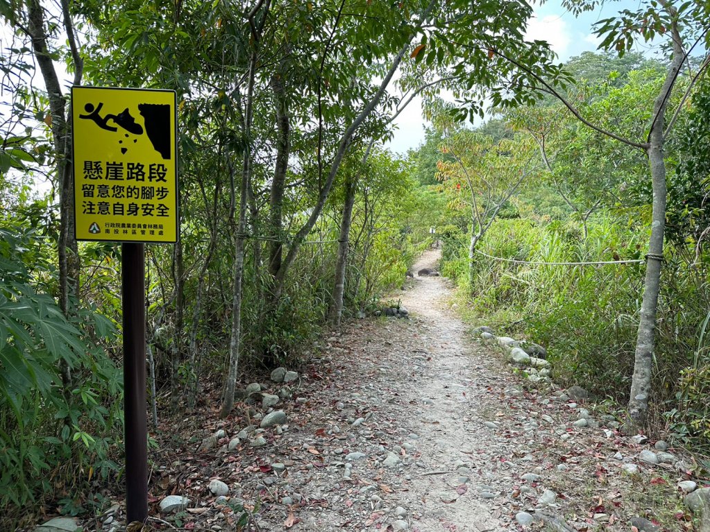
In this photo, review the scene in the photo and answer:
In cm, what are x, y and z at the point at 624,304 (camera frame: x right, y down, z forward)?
(258, 37, 401)

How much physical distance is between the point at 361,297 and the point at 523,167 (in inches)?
205

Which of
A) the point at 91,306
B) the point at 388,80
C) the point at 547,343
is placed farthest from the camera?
the point at 547,343

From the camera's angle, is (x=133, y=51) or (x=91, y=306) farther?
(x=91, y=306)

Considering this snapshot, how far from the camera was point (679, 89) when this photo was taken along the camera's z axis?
545cm

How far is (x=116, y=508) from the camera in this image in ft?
7.36

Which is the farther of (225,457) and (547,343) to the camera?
(547,343)

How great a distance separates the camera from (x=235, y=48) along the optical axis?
2.66 meters

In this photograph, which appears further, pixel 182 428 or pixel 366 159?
pixel 366 159

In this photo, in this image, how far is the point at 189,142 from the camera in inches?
96.6

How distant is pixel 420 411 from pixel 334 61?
3163mm

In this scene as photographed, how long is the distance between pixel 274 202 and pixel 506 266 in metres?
5.43

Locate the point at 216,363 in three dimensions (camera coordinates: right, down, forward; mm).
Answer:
(-1281, 908, 3881)

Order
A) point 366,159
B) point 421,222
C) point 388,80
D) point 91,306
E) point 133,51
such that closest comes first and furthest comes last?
1. point 133,51
2. point 91,306
3. point 388,80
4. point 366,159
5. point 421,222

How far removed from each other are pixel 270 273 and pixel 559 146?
574 cm

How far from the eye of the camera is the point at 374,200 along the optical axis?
7.12 meters

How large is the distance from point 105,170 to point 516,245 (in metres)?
8.21

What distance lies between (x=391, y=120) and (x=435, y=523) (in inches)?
168

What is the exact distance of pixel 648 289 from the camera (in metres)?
3.17

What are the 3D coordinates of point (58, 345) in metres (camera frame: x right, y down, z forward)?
(-1.10, 0.30, 1.55)

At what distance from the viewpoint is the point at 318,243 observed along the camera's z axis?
19.1 feet

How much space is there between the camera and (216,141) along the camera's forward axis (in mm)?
3124

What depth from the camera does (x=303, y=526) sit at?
7.49 feet
